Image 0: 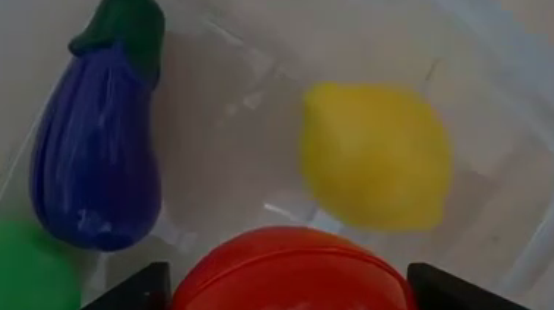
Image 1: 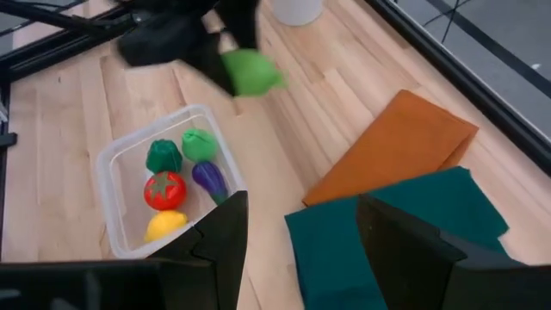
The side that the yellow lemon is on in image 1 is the left.
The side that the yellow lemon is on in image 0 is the right.
